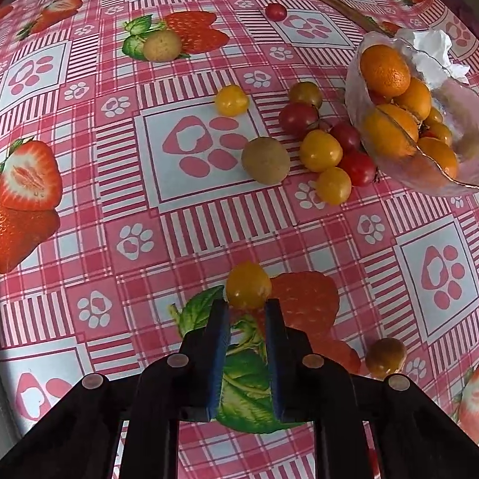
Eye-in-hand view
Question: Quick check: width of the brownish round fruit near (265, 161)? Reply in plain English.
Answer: The estimated width of the brownish round fruit near (265, 161) is 2.6 cm.

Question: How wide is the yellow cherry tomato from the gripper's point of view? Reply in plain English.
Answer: The yellow cherry tomato has a width of 2.1 cm.

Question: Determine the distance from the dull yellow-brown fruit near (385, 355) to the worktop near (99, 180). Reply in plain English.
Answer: Straight-line distance, the dull yellow-brown fruit near (385, 355) to the worktop: 17.6 cm.

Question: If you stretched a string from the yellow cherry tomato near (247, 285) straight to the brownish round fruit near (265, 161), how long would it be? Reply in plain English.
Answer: A straight line from the yellow cherry tomato to the brownish round fruit near (265, 161) would be 6.1 cm long.

